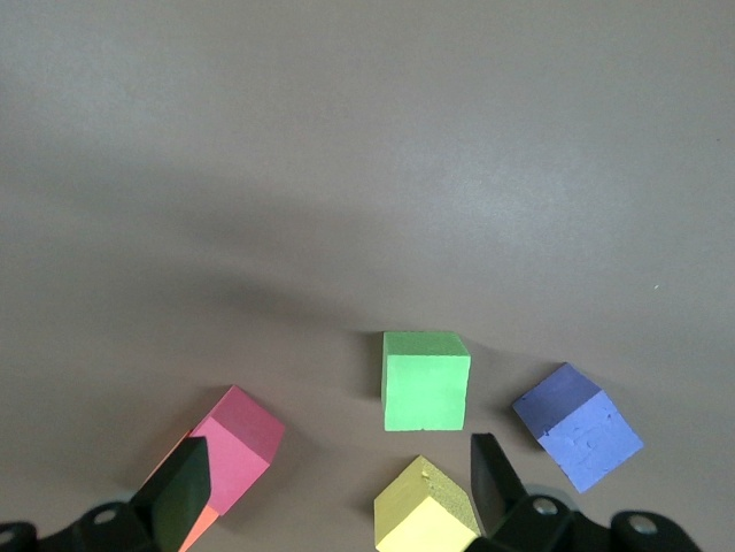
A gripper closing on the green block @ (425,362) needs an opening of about 60 mm.
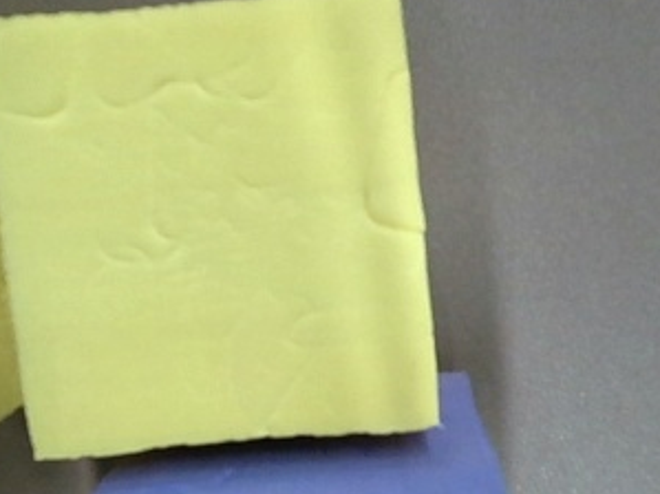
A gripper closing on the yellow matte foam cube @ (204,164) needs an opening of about 60 mm.
